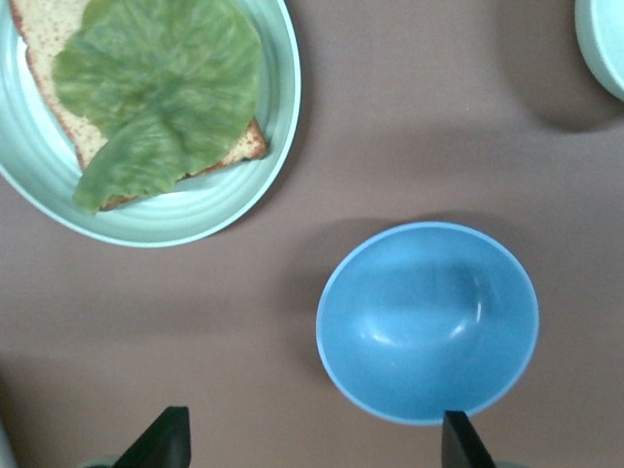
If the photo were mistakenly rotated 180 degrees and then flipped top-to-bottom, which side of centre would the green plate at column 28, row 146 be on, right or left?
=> right
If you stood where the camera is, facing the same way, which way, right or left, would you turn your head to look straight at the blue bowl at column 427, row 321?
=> right
